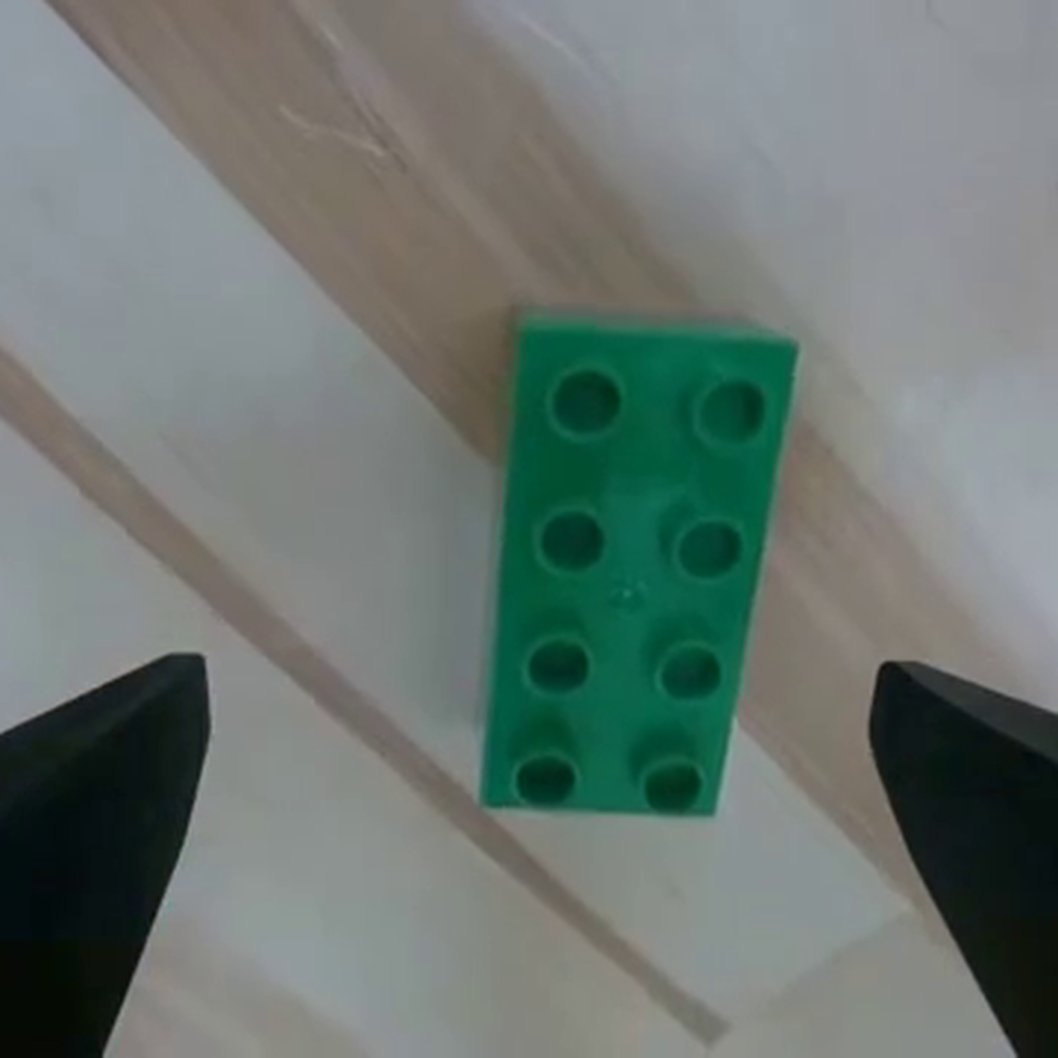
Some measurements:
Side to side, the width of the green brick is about 31 mm.
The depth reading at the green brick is 113 mm.
